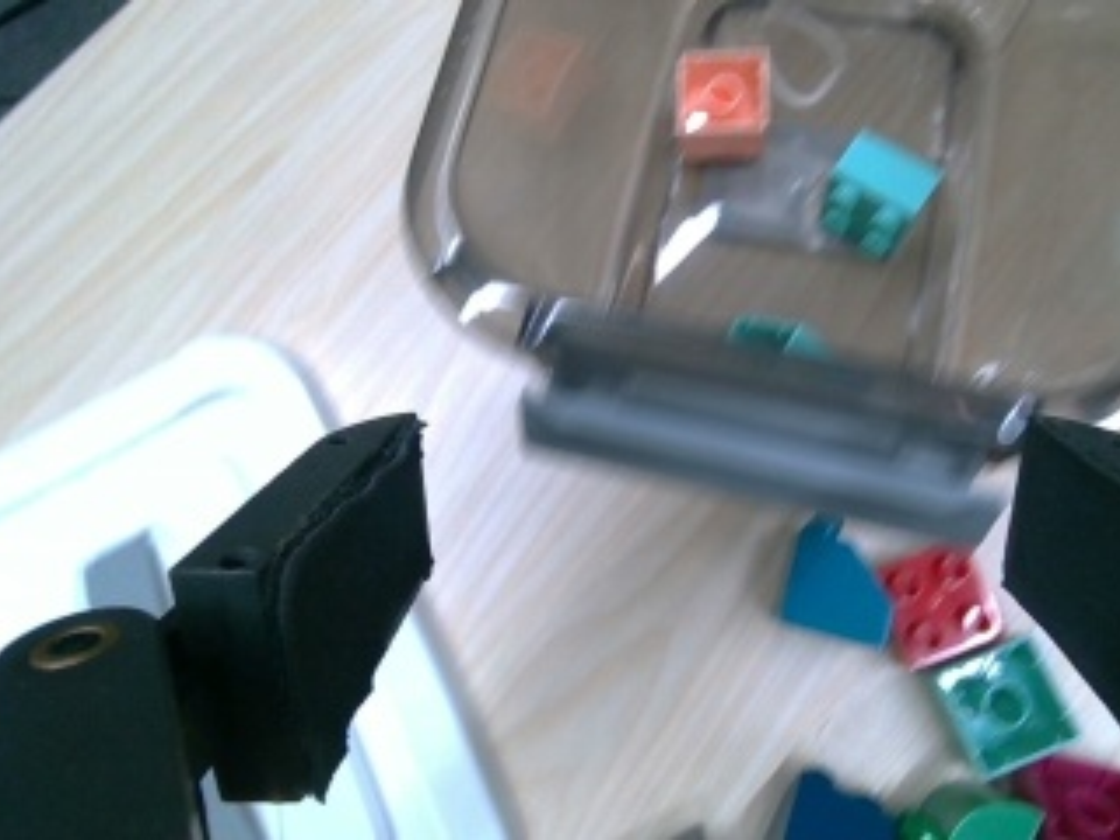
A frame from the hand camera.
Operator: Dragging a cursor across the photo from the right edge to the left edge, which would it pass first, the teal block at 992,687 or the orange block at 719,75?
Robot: the teal block
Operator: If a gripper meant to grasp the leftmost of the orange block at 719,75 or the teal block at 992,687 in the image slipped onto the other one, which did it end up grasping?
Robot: the teal block
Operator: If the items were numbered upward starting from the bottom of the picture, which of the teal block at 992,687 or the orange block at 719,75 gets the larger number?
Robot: the orange block
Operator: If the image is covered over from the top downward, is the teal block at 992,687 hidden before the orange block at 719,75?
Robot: no
